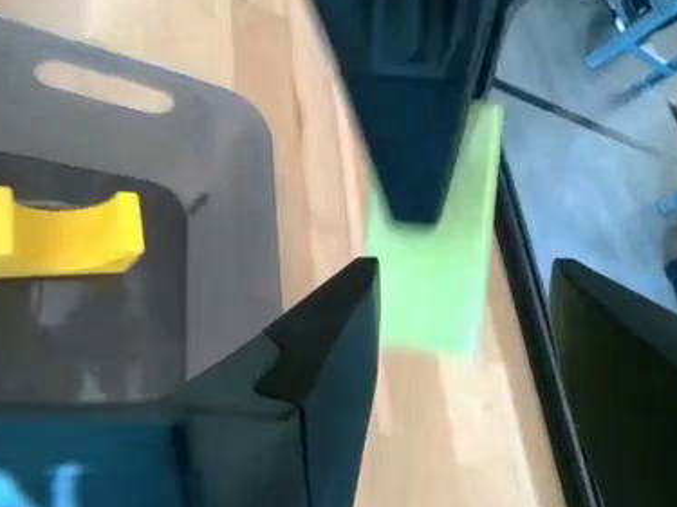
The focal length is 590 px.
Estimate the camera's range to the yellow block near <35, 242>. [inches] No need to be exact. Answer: 10
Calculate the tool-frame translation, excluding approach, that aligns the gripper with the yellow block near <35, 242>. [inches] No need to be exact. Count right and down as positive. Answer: [-7, 2]
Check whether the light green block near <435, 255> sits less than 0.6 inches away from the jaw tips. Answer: Nope.
